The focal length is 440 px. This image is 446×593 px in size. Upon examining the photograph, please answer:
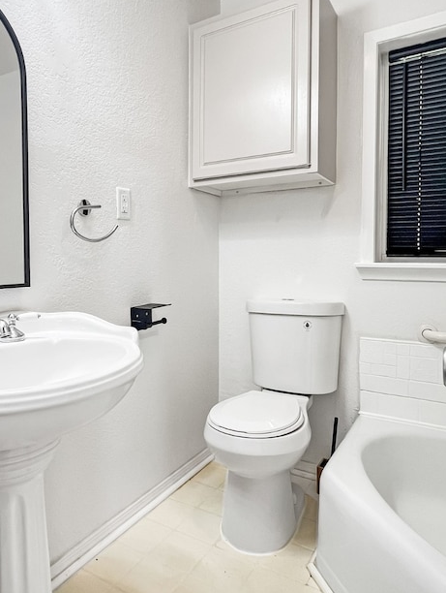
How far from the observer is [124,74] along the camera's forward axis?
5.32ft

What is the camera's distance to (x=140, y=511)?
1733 mm

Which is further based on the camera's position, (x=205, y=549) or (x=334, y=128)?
(x=334, y=128)

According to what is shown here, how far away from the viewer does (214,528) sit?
1675mm

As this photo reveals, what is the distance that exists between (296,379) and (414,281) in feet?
2.03

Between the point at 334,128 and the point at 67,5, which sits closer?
the point at 67,5

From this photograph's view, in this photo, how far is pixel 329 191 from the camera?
1.99 metres

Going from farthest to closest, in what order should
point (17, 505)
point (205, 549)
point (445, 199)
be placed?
point (445, 199) > point (205, 549) > point (17, 505)

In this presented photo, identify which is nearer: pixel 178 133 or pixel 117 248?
pixel 117 248

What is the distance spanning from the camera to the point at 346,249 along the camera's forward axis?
6.45ft

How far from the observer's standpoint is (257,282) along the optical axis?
7.15 ft

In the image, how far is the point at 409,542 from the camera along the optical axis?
1040 mm

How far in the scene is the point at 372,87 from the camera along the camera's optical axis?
6.16ft

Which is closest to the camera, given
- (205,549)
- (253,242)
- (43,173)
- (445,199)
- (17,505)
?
(17,505)

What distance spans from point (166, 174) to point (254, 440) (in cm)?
113

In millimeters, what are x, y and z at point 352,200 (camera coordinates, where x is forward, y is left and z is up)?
(1948, -554, 411)

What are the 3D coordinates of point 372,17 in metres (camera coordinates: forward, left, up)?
(1.90, -0.61, 1.14)

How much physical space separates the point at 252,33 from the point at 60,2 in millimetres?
792

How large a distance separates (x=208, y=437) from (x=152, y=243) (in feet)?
2.61

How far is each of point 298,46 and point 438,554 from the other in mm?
1715

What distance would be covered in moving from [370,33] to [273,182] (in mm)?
700

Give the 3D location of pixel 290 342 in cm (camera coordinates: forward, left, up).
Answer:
(190, -29, -20)

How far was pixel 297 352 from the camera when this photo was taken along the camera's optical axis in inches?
74.3
